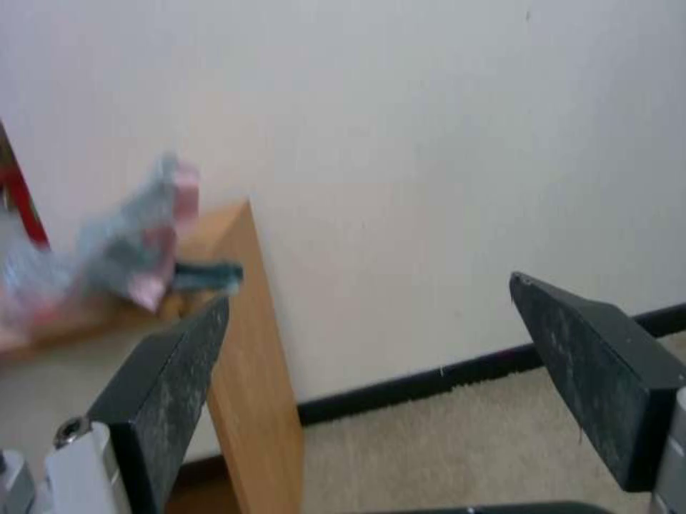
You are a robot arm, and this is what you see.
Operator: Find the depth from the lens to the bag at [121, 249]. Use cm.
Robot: 33 centimetres
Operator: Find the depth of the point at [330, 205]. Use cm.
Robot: 71 centimetres
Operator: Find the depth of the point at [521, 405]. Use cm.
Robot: 76 centimetres
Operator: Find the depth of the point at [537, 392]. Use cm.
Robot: 78 centimetres
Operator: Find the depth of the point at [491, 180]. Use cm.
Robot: 71 centimetres
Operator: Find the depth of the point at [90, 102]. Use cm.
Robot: 63 centimetres
